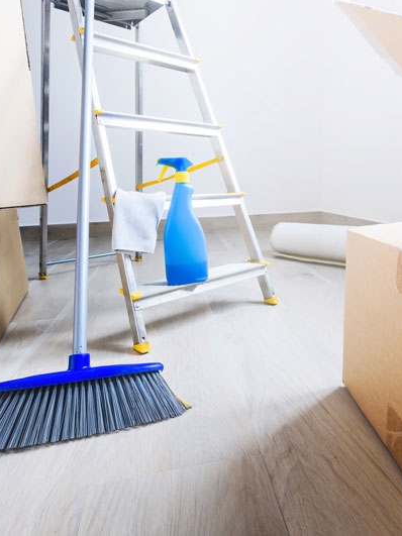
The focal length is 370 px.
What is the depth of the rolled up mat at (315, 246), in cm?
149.5
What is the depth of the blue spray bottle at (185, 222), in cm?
89.1
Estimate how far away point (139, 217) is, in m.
0.803
